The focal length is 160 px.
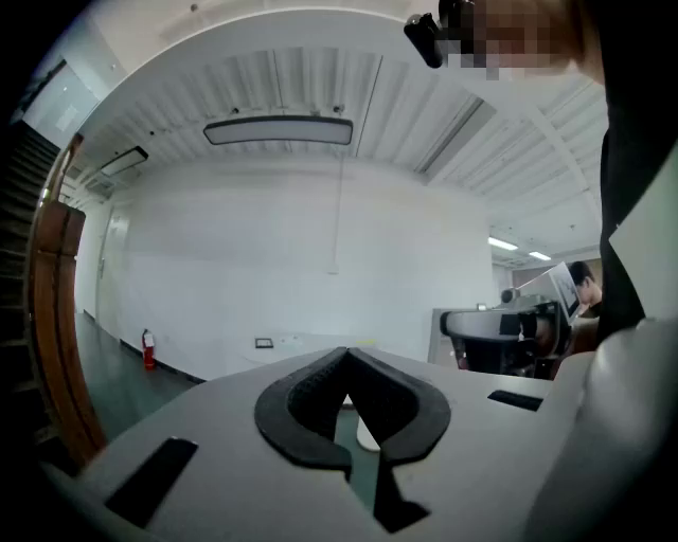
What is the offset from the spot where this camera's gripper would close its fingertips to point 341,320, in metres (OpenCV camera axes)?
(-0.019, 0.365, 1.214)

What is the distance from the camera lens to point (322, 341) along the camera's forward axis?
1.130 m

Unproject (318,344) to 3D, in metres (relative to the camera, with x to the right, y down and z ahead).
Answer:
(-0.174, 0.522, 1.070)

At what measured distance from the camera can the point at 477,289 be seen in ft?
4.952

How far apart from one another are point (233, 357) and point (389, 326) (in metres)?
1.436

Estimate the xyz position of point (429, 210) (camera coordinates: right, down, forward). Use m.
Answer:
(0.936, -0.660, 1.552)

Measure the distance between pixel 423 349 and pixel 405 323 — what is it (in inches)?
13.69

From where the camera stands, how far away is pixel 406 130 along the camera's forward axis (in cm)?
113.1

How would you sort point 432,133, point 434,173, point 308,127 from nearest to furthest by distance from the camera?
point 308,127, point 432,133, point 434,173

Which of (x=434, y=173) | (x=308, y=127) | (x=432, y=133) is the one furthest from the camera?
(x=434, y=173)

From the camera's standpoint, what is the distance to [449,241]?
1.534m

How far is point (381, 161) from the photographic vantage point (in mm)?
1566

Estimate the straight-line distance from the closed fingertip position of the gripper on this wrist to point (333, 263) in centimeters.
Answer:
127.3

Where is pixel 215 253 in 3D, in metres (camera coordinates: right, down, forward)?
(-1.191, -0.164, 1.267)

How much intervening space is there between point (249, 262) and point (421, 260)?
5.221ft

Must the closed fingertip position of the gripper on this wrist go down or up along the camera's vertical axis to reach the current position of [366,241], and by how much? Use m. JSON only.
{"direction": "up", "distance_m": 0.318}

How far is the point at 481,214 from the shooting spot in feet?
5.433

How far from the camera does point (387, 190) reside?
1.522 m

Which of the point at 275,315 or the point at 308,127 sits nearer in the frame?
the point at 308,127

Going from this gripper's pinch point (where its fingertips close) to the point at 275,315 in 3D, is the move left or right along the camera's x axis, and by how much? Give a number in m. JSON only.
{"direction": "left", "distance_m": 0.573}

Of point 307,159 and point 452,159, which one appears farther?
point 307,159

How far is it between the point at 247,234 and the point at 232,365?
3.992ft

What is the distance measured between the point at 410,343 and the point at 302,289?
43.39 inches

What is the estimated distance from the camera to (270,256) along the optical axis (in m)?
1.324

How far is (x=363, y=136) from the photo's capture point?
1260 millimetres

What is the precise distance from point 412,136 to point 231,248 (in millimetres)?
1986

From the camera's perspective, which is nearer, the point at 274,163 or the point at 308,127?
the point at 308,127
